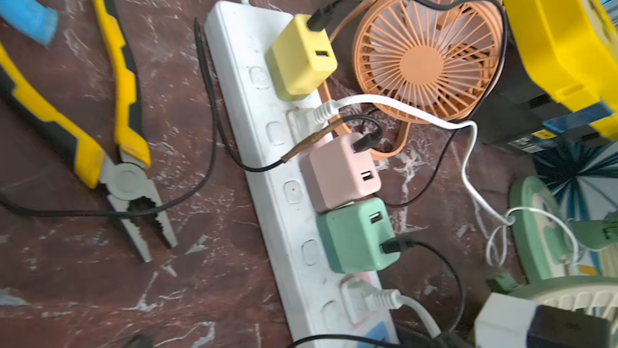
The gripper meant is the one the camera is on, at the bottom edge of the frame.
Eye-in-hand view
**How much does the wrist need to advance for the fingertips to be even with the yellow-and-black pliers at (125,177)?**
9.3 cm more.

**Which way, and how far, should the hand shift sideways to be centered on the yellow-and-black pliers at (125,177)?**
Maybe 9.5 cm to the left.

